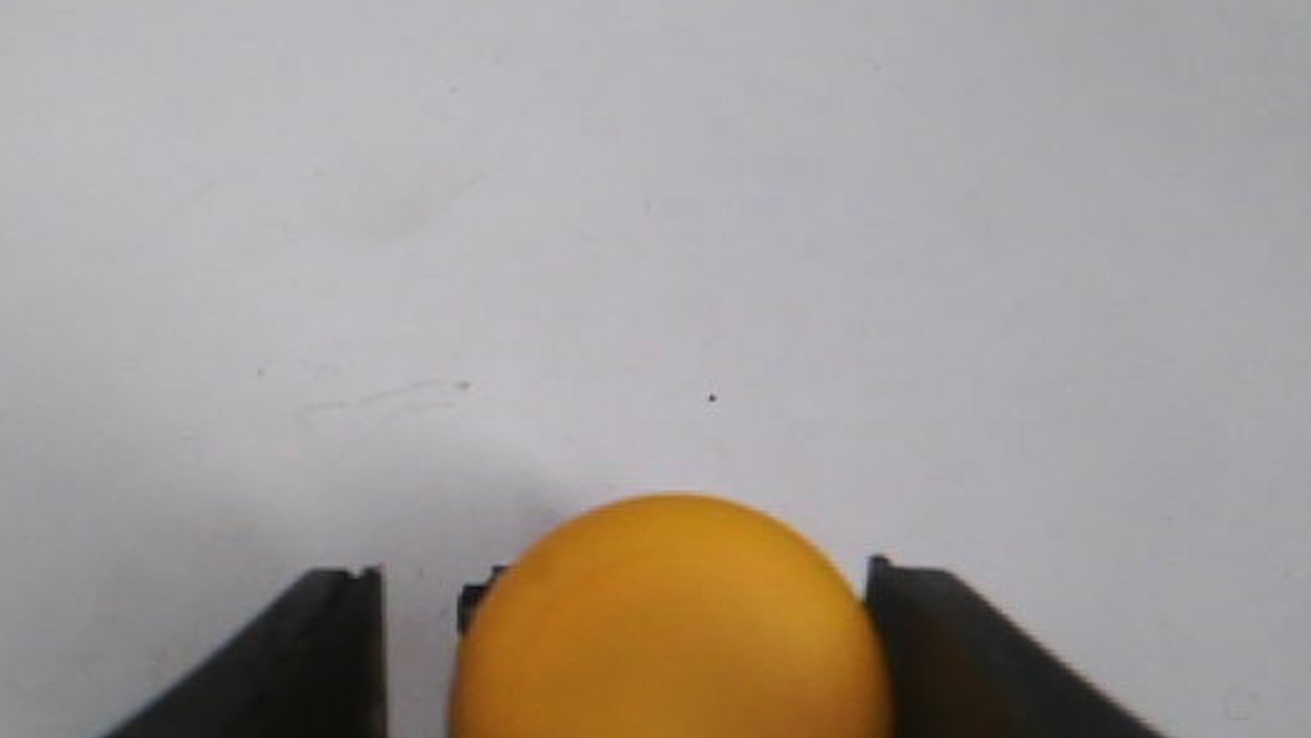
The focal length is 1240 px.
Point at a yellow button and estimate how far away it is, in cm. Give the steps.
Location: (675, 686)
Edge pixels: (453, 727), (890, 727)
Span in pixels = 890 − 453 = 437 px
True span ≈ 3.8 cm
Depth = focal length × true span / span in pixels = 1240 × 3.8 / 437 = 10.8 cm
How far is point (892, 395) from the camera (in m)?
0.202
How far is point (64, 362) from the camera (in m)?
0.172
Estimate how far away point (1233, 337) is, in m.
0.221
